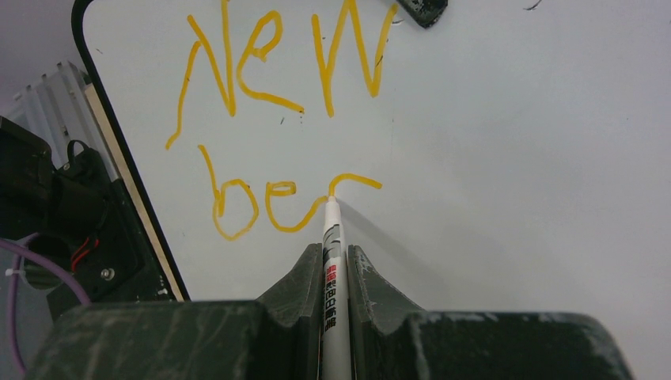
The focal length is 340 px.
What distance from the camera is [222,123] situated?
0.572 ft

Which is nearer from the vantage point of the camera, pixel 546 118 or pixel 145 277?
pixel 546 118

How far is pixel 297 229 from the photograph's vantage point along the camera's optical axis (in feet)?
0.647

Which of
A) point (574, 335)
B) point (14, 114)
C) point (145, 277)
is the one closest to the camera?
point (574, 335)

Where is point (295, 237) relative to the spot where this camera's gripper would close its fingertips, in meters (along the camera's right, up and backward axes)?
(-0.025, 0.001, -0.052)

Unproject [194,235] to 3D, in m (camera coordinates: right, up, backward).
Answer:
(-0.092, -0.025, -0.214)

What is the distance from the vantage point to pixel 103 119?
0.473m

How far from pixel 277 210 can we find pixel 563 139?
0.475 feet

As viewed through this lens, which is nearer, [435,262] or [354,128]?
[354,128]

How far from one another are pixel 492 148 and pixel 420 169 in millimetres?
34

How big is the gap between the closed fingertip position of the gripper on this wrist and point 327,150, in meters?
0.054

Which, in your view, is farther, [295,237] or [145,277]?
[145,277]

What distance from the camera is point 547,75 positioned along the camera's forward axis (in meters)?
0.139

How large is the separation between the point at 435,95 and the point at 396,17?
0.118ft

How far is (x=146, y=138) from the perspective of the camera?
0.187 metres

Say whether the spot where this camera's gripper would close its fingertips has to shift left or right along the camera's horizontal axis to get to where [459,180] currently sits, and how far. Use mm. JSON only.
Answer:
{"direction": "right", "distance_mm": 59}

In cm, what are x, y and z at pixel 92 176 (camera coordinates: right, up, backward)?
(-31.0, 2.3, -42.3)

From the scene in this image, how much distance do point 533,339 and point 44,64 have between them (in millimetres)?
706

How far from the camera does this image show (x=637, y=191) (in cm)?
15.4

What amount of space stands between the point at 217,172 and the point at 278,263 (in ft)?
0.216

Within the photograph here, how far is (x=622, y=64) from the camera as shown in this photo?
0.133m

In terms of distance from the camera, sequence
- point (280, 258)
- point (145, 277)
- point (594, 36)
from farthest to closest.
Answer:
point (145, 277) > point (280, 258) > point (594, 36)

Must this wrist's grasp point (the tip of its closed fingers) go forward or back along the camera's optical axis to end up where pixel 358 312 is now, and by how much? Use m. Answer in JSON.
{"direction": "back", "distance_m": 0.074}

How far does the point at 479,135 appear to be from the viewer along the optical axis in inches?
6.09

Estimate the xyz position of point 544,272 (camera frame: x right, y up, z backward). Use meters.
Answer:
(0.108, -0.041, -0.181)

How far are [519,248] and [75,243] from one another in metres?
0.437

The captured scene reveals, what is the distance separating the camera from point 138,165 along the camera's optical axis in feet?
0.642
